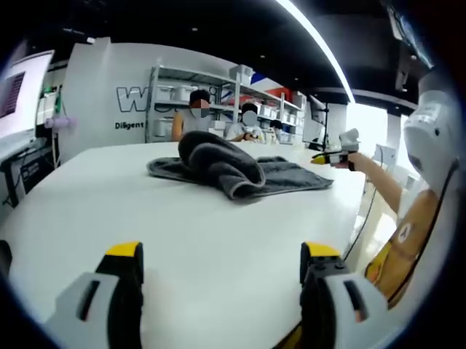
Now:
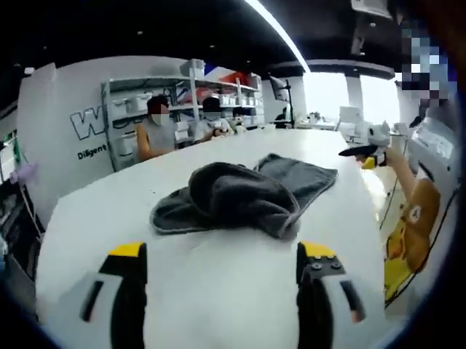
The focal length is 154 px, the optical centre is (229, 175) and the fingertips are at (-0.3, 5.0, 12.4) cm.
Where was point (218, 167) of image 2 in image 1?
[206, 136]
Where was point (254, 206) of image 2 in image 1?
[217, 165]
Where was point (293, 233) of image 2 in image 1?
[249, 201]
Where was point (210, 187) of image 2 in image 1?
[194, 148]
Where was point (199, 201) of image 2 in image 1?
[184, 157]
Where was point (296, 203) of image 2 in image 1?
[263, 180]
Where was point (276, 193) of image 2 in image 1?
[246, 164]
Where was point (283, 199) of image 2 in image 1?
[253, 174]
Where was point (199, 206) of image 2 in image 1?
[184, 162]
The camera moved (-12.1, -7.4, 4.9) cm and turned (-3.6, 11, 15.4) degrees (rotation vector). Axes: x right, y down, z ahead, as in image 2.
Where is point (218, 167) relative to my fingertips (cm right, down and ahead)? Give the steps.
Match in image 1: (206, 136)
Lens distortion: small
With the camera's turn undone = (206, 136) rotated by (3.6, -11, -15.4) degrees = (162, 135)
Shift in x = 162 − 218 = -56 px
Pixels from centre = 162 − 229 = -67 px
Depth = (focal length × move right − pixels from centre × move ahead) / shift = (154 × (-12.1) − (-67) × 4.9) / (-56) = (-1863.4 − (-328.3)) / (-56) = -1535.1 / (-56) = 27.4 cm
Right of the camera ≈ -2.1 cm
Down from the camera ≈ -1.4 cm
Offset = (right, down, depth) − fingertips = (-2.1, -1.4, 27.4) − (-0.3, 5.0, 12.4) = (-1.8, -6.4, 15.0) cm
Between the fingers? no
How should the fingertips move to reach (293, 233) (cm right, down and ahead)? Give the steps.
Match in image 1: (249, 201)
Lens distortion: too large to triangulate
Estimated depth ≈ 23.9 cm
Right of the camera ≈ 11.2 cm
Down from the camera ≈ 10.1 cm
Offset = (right, down, depth) − fingertips = (11.2, 10.1, 23.9) − (-0.3, 5.0, 12.4) = (11.5, 5.1, 11.5) cm
Between the fingers? no
